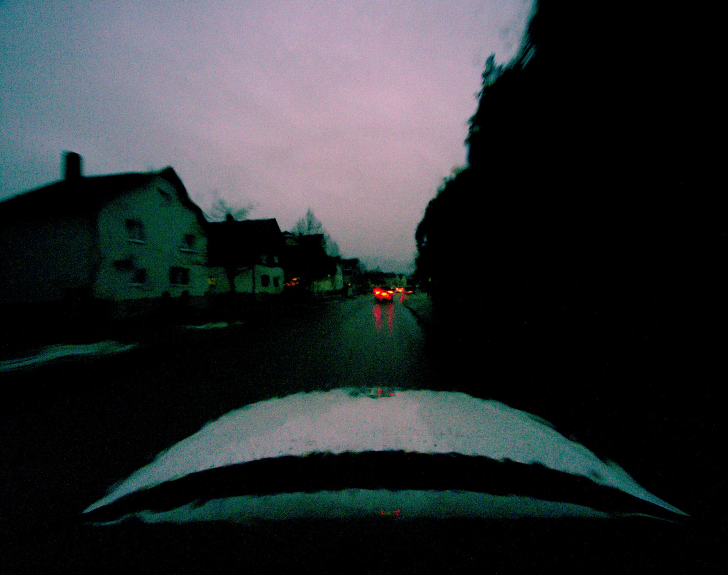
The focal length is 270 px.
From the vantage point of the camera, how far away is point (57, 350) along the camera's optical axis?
20.5 feet

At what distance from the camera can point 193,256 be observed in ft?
70.9

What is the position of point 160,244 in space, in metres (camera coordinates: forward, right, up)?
(18.57, -14.22, 2.80)

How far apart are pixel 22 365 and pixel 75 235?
48.0 feet

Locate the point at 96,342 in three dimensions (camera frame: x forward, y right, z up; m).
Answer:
(6.92, -6.92, -1.43)

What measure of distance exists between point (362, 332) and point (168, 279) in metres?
17.2

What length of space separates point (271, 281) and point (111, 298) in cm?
1970

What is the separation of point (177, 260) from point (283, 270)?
18.7m

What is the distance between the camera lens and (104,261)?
591 inches

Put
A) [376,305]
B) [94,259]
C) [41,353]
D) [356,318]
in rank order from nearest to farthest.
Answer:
1. [41,353]
2. [356,318]
3. [94,259]
4. [376,305]

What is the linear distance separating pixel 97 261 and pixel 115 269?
937 mm

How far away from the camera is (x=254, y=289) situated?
3085 centimetres

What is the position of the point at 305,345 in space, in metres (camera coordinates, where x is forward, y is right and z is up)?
(7.05, -1.64, -1.52)

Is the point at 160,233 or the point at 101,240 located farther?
the point at 160,233

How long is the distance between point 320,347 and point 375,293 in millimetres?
19771

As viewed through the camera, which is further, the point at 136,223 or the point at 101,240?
the point at 136,223

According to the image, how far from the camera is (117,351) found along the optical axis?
646cm

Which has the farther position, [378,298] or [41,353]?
[378,298]

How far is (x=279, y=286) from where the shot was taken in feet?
122

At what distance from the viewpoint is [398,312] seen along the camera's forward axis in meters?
15.8

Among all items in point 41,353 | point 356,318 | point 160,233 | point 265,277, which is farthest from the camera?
point 265,277

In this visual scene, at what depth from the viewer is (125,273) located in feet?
52.8

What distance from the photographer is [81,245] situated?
14.9 metres
